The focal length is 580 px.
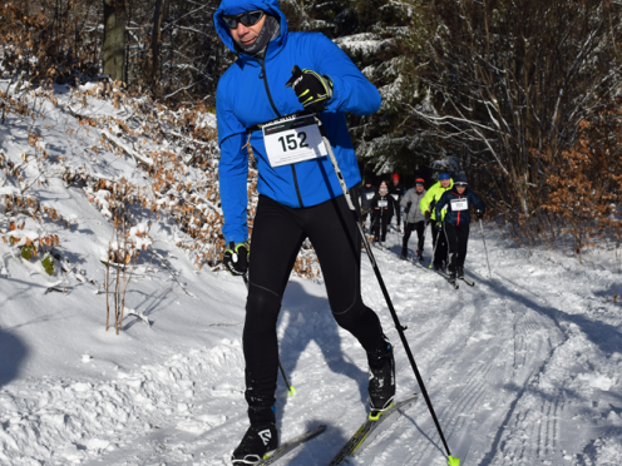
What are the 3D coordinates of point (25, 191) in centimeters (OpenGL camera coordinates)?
(-270, 40, -544)

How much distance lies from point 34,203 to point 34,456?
120 inches

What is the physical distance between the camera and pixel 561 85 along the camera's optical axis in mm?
14086

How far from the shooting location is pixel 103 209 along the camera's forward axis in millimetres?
6221

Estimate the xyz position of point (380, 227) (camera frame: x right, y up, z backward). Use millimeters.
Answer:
(1927, 163, -15951)

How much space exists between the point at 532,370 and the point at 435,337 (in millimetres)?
1270

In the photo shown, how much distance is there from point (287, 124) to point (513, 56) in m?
13.5

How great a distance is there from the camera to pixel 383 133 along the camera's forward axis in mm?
20076

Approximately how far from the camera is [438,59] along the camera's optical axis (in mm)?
15288

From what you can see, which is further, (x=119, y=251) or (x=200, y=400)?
(x=119, y=251)

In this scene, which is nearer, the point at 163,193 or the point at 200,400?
the point at 200,400

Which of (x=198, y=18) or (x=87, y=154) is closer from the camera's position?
(x=87, y=154)

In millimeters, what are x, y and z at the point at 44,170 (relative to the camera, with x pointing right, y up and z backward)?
(-2867, 670, -6182)

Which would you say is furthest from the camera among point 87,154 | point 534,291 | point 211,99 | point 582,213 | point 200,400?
point 211,99

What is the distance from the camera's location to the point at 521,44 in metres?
14.4

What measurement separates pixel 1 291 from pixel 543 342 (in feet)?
15.6

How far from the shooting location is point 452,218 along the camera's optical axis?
34.1 feet

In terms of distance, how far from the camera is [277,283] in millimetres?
2937

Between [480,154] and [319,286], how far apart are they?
38.5 ft

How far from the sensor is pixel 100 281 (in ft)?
17.4

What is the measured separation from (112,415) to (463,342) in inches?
132

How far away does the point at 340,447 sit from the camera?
10.2ft

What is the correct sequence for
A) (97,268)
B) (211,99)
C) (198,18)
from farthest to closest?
(198,18) → (211,99) → (97,268)
